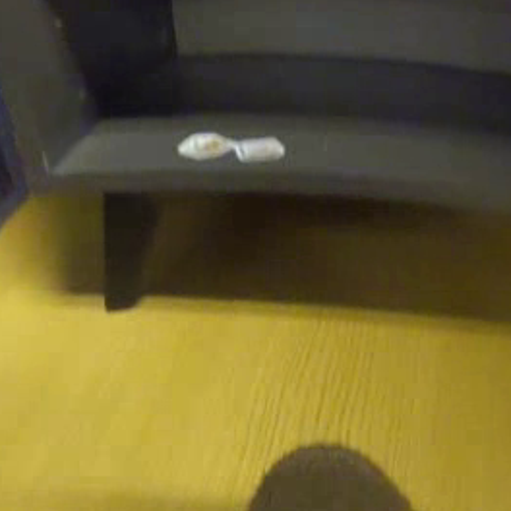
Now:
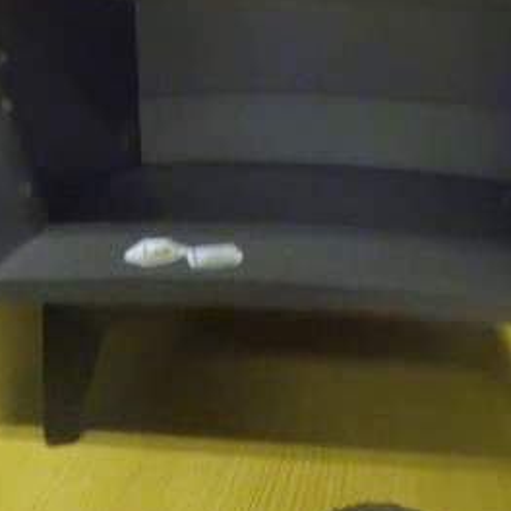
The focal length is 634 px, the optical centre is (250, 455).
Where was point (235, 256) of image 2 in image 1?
[278, 150]
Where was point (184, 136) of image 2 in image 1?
[219, 32]
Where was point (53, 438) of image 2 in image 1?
[112, 305]
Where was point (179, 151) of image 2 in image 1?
[214, 45]
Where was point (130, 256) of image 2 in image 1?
[183, 150]
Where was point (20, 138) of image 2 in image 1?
[72, 49]
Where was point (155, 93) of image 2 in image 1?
out of view
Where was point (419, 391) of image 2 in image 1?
[443, 264]
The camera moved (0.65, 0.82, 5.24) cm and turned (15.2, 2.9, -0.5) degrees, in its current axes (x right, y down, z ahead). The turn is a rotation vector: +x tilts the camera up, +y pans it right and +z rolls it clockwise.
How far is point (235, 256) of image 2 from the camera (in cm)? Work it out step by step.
In image 1: (278, 150)
Lens distortion: too large to triangulate
Depth ≈ 28.0 cm
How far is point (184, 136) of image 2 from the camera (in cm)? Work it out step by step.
In image 1: (219, 32)
Lens distortion: too large to triangulate
Depth ≈ 45.6 cm
